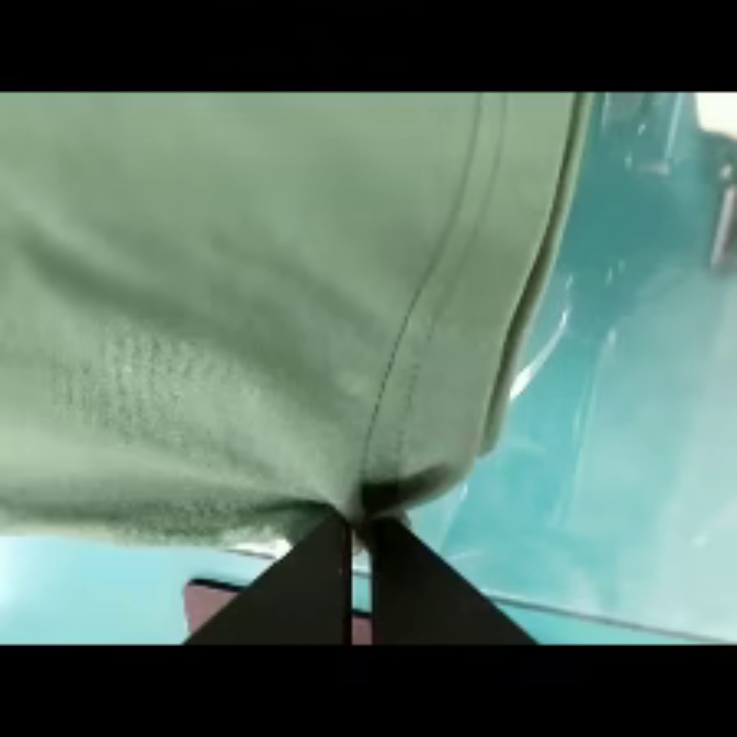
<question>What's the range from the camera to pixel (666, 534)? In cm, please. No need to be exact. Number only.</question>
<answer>26</answer>
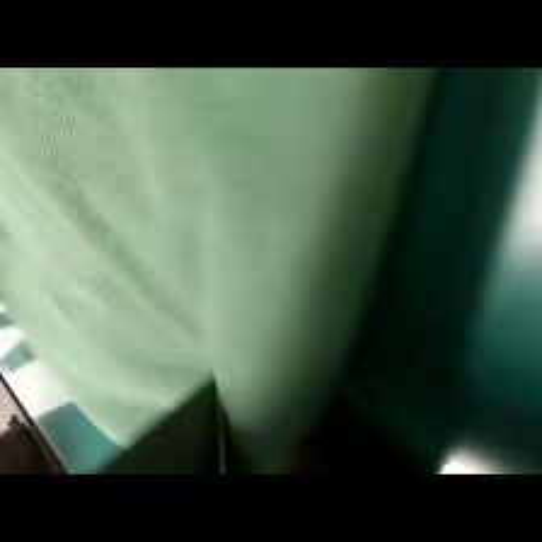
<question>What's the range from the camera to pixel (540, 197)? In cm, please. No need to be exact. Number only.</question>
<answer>8</answer>
